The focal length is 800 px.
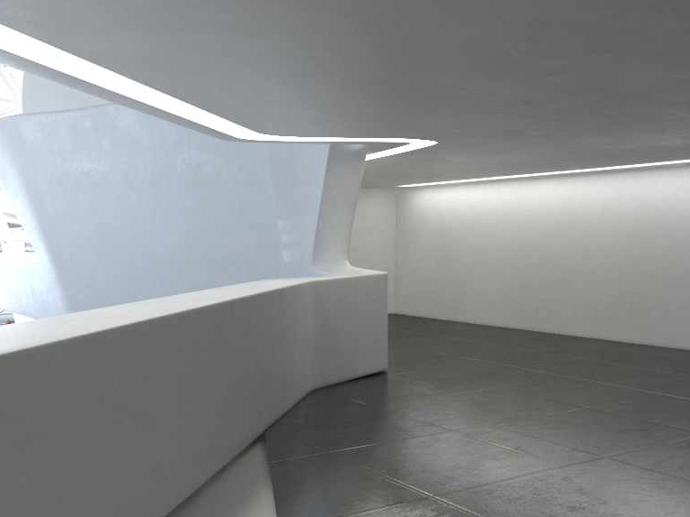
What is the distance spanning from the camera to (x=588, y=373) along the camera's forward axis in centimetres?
1365

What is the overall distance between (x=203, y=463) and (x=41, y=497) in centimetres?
282

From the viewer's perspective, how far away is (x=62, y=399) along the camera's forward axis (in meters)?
5.14

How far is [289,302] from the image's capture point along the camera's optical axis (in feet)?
35.6

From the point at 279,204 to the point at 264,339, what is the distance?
825 cm

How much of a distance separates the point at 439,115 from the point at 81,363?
613 cm

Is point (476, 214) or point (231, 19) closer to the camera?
point (231, 19)

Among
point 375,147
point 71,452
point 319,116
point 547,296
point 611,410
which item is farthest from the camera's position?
point 547,296

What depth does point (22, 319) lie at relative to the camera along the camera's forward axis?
33.7m

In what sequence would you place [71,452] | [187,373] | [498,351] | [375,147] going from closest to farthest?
[71,452] → [187,373] → [375,147] → [498,351]

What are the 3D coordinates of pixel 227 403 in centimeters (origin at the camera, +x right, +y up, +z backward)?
(-121, -149, -832)

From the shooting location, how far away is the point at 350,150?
46.4 ft

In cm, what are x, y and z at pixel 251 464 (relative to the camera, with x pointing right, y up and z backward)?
(-99, -219, -864)

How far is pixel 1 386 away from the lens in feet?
14.8

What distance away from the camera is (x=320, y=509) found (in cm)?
690

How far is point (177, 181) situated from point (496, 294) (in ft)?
28.5

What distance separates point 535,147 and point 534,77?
19.5 feet

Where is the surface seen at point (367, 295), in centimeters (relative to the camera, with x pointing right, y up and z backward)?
(37, -62, -1343)

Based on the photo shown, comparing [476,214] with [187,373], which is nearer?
[187,373]

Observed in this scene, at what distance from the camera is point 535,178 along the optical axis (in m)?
19.9

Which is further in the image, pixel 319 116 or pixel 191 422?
pixel 319 116

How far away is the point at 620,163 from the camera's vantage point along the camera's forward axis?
16278 millimetres

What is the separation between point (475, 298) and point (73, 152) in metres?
11.4
